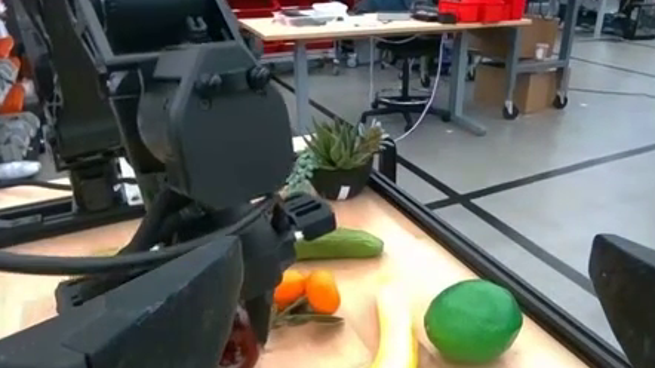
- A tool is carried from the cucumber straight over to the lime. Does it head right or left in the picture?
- right
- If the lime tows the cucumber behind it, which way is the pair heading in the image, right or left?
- right
